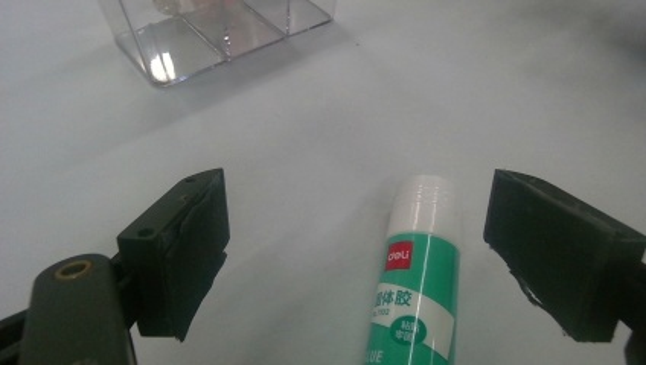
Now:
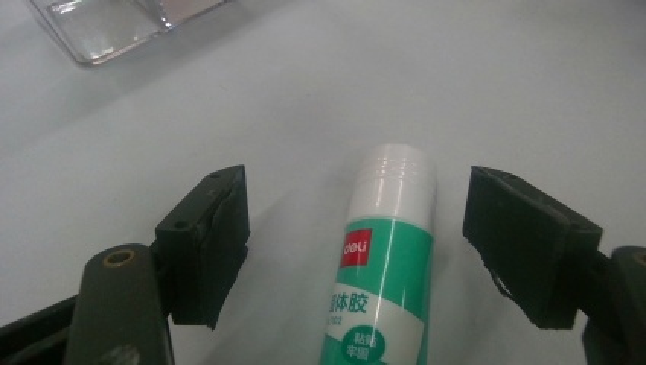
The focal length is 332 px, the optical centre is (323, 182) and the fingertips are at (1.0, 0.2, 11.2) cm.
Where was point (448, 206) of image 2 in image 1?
[468, 229]
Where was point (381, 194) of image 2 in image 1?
[418, 214]
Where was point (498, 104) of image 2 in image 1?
[512, 145]
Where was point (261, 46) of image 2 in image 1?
[308, 82]
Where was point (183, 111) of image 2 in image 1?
[242, 132]
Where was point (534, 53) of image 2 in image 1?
[542, 105]
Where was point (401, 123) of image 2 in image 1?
[428, 158]
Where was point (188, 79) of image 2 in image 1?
[246, 105]
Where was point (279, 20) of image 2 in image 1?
[323, 61]
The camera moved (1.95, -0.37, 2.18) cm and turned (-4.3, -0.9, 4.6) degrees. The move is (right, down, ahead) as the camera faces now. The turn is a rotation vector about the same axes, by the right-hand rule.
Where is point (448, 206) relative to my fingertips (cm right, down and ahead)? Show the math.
Match in image 1: (468, 229)
Lens distortion: small
Without the rotation = (468, 229) rotated by (4.3, 0.9, -4.6) degrees = (476, 192)
Shift in x = 476 - 448 = 28 px
Pixels from centre = 476 - 323 = 153 px
Depth = (focal length * move right - pixels from centre * move ahead) / shift = (332 * 1.95 - 153 * 2.18) / 28 = (647.4 - 333.54) / 28 = 313.86 / 28 = 11.2 cm
Right of the camera = (x - centre x) * depth / focal length = (448 - 323) * 11.2 / 332 = 4.2 cm
Down from the camera = (y - centre y) * depth / focal length = (206 - 182) * 11.2 / 332 = 0.8 cm
From the fingertips = (right, down, depth) - fingertips = (4.2, 0.8, 11.2) - (1.0, 0.2, 11.2) = (3.2, 0.6, 0.0) cm
If I closed now, would that point be between the fingertips? maybe
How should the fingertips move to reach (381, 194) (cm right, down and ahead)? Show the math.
Match in image 1: (418, 214)
Lens distortion: small
Without the rotation = (418, 214) rotated by (4.3, 0.9, -4.6) degrees = (425, 181)
Shift in x = 425 - 381 = 44 px
Pixels from centre = 425 - 323 = 102 px
Depth = (focal length * move right - pixels from centre * move ahead) / shift = (332 * 1.95 - 102 * 2.18) / 44 = (647.4 - 222.36) / 44 = 425.04 / 44 = 9.7 cm
Right of the camera = (x - centre x) * depth / focal length = (381 - 323) * 9.7 / 332 = 1.7 cm
Down from the camera = (y - centre y) * depth / focal length = (194 - 182) * 9.7 / 332 = 0.4 cm
From the fingertips = (right, down, depth) - fingertips = (1.7, 0.4, 9.7) - (1.0, 0.2, 11.2) = (0.7, 0.2, -1.5) cm
If I closed now, would that point be between the fingertips? yes
